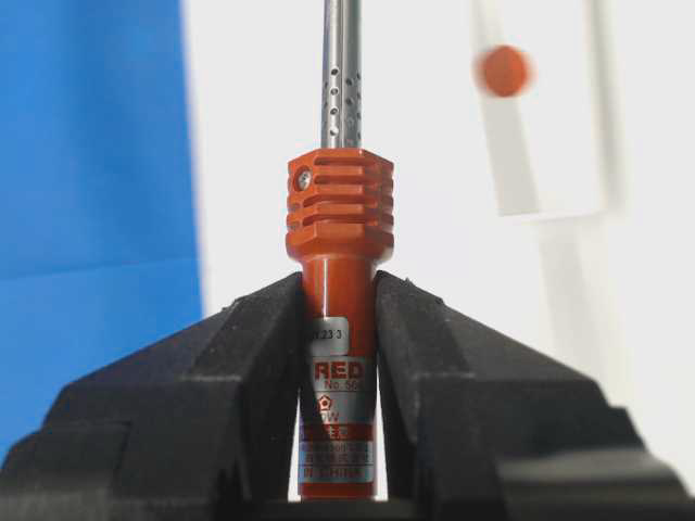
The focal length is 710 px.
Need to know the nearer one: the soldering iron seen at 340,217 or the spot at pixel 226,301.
The soldering iron seen at 340,217

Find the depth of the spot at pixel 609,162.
Approximately 249 mm

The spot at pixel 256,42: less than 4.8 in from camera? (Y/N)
N

